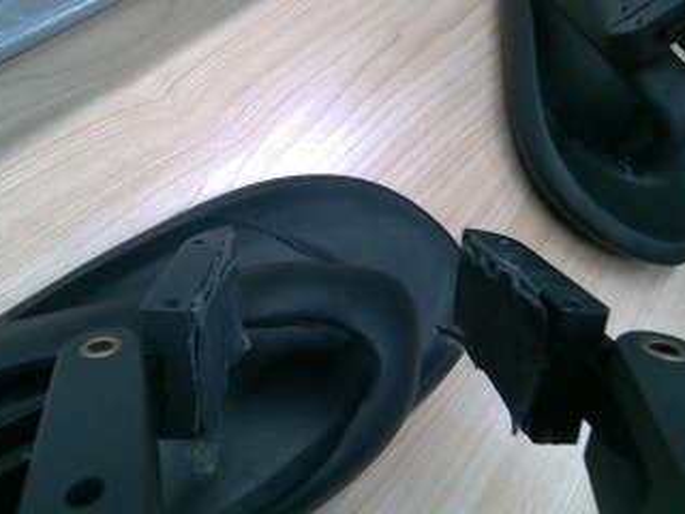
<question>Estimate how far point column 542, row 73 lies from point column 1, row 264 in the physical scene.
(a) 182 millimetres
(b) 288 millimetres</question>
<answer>(b)</answer>
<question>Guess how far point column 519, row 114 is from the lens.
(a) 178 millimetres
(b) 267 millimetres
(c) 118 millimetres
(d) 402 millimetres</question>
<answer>(b)</answer>
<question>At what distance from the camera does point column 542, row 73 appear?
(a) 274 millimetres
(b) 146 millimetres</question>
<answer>(a)</answer>
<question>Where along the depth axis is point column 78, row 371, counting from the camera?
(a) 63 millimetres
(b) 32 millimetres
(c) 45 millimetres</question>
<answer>(a)</answer>
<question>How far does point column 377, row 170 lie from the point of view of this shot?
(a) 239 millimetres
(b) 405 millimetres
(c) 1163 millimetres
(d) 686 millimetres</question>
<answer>(a)</answer>
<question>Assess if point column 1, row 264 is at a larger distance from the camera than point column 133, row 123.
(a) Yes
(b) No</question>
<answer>(b)</answer>
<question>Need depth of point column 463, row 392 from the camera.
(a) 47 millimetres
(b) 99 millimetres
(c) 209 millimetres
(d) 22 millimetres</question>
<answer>(c)</answer>
